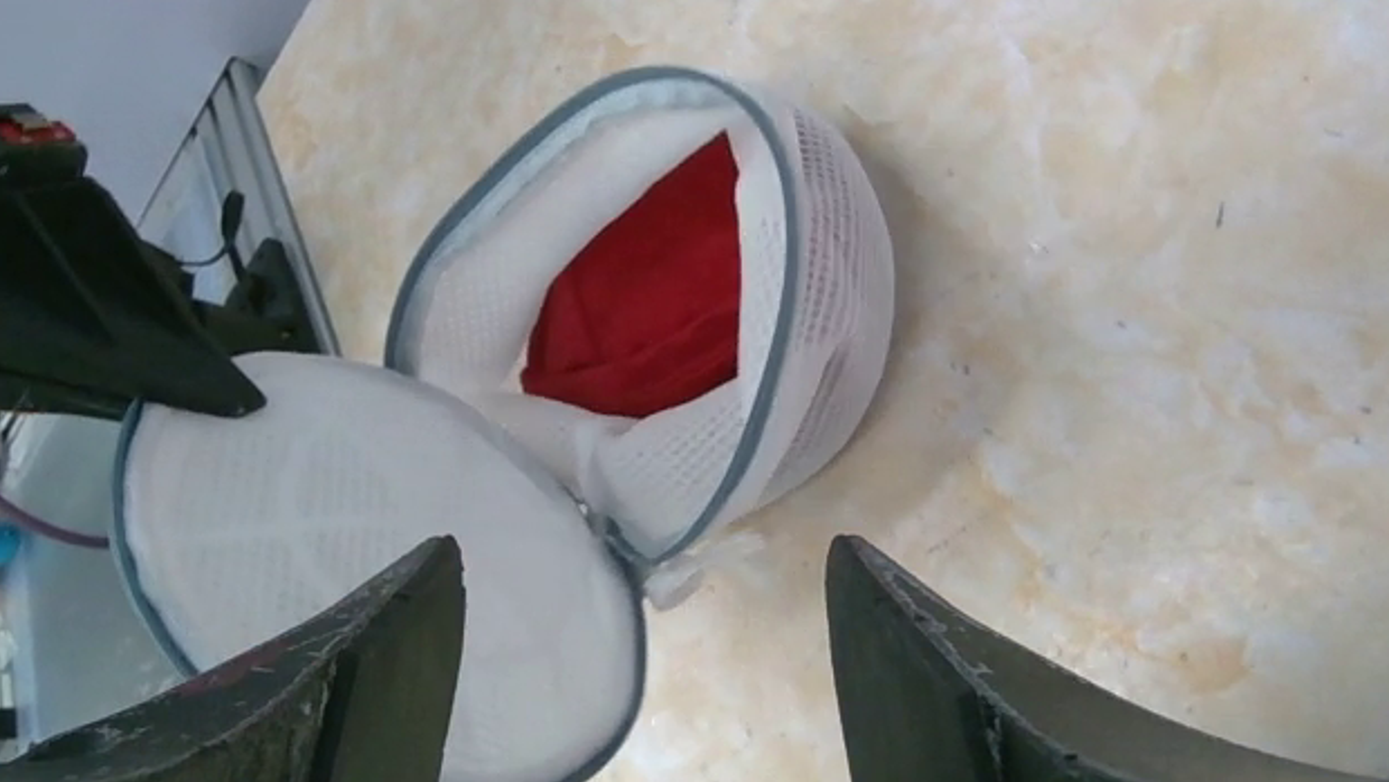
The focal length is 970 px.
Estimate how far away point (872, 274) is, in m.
0.291
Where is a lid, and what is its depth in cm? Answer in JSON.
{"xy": [283, 498], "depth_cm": 25.4}
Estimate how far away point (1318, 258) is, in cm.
25.7
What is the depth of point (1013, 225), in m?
0.316
